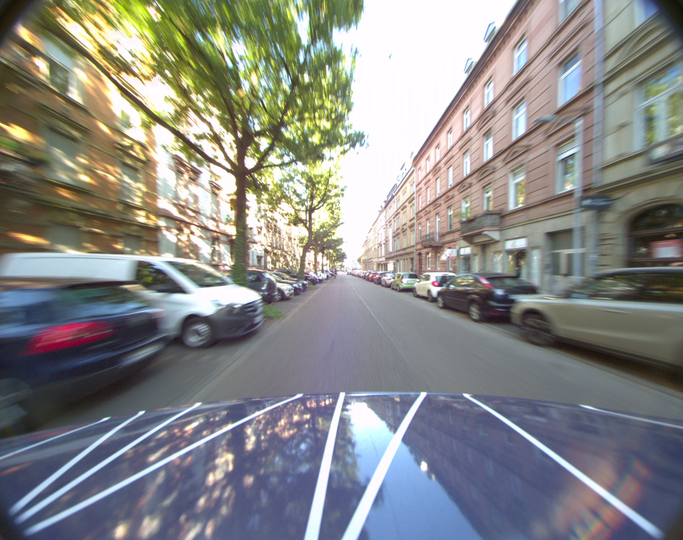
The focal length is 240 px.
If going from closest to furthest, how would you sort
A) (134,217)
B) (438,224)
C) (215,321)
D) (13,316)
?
(13,316), (215,321), (134,217), (438,224)

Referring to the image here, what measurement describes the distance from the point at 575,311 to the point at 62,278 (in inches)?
378

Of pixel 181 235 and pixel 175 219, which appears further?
pixel 181 235

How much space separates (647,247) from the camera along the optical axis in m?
8.54

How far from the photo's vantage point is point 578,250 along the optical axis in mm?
9220

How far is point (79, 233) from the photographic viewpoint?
9.61 metres

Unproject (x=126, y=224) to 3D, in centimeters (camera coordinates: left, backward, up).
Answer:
(1031, -1141, 229)

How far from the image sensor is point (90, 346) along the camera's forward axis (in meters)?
2.52

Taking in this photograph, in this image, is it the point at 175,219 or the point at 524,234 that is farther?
the point at 175,219

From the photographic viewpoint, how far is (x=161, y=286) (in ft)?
15.6

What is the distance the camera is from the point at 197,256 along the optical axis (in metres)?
17.1

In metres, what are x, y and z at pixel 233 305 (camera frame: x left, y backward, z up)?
(2.29, -5.02, -0.68)

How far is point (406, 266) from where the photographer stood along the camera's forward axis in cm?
3544

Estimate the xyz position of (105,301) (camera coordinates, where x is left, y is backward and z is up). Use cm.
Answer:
(294, -298, -36)

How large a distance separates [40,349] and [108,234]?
38.6 ft

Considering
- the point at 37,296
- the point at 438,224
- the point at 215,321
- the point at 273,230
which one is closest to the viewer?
the point at 37,296

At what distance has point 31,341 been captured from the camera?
2.22 metres

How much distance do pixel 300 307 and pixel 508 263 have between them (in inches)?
476

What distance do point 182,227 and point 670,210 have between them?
2175 centimetres

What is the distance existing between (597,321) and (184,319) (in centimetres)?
715

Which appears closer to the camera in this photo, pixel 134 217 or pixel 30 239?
pixel 30 239

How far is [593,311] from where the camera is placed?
3.95m

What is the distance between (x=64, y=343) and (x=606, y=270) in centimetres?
1373
